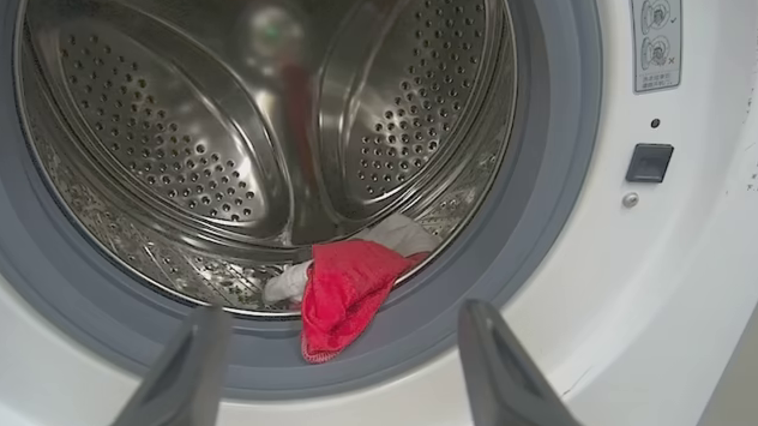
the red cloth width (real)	5.3 centimeters
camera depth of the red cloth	42.4 centimeters
